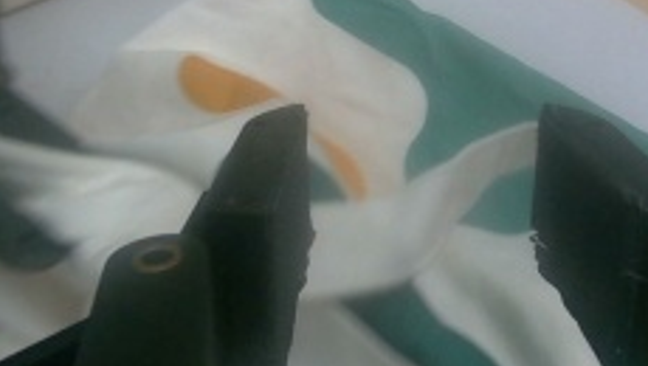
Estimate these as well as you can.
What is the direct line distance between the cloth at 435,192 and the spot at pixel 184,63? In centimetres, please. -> Approximately 11.0 cm
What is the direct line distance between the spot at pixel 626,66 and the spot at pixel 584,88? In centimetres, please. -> Approximately 3.1 cm
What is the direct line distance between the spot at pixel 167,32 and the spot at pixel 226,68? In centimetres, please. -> Approximately 6.7 cm
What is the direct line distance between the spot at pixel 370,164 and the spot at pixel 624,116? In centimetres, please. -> Approximately 13.4 cm
